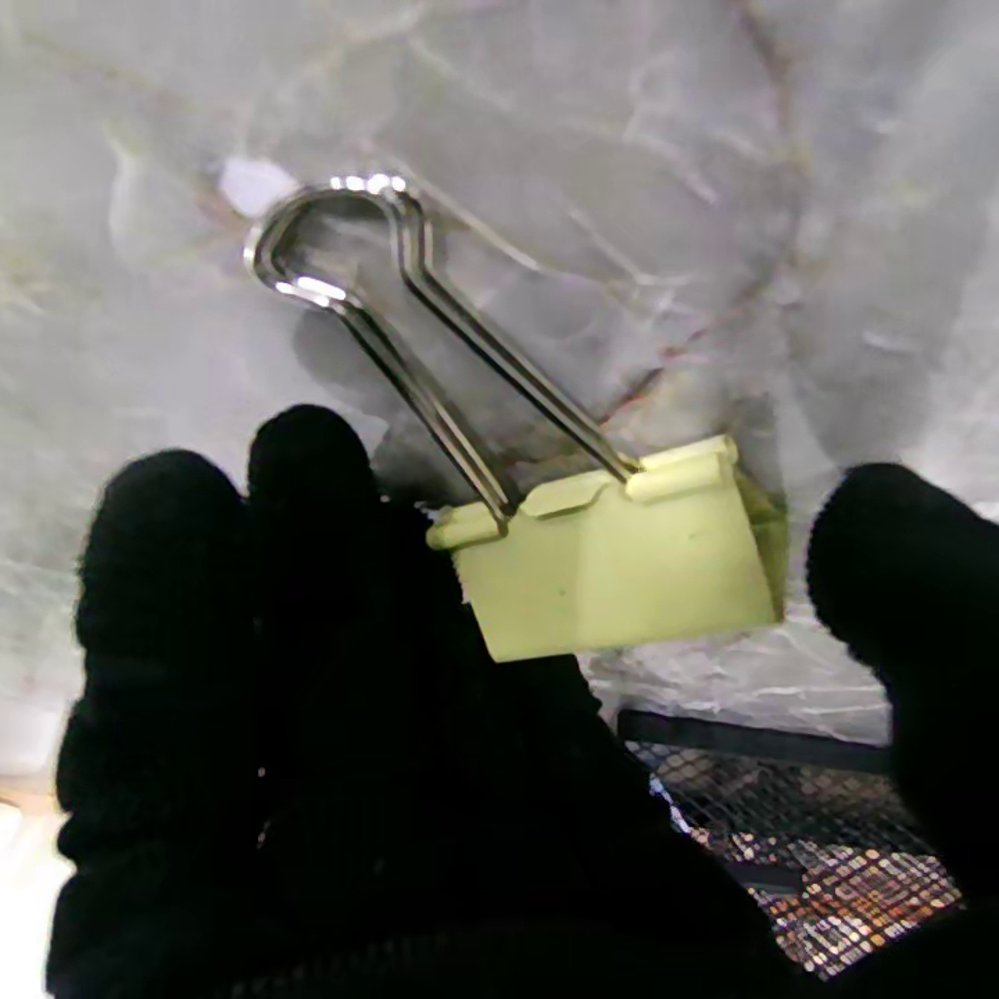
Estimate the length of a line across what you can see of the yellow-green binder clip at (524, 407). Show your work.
Actual span ≈ 6.8 cm
Edge pixels: (379, 175), (669, 639)
Span in the image = √((669 - 379)² + (639 - 175)²) = 547 px
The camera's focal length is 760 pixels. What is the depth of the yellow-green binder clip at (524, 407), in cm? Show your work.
Depth = focal length × actual span / span in the image = 760 × 6.8 / 547 = 9.4 cm
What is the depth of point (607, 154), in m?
0.071
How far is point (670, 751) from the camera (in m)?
0.211
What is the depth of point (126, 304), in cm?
9.6
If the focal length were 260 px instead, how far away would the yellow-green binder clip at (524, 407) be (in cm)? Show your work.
Depth = focal length × actual span / span in the image = 260 × 6.8 / 547 = 3.2 cm
